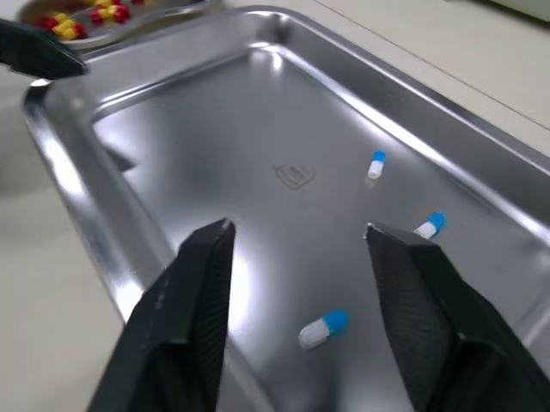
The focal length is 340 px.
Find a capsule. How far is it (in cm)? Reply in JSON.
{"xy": [315, 334], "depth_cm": 14.4}
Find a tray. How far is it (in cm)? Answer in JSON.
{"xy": [247, 116], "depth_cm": 23.5}
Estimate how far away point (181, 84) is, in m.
0.255
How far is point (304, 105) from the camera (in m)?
0.245
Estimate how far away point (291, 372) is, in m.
0.135
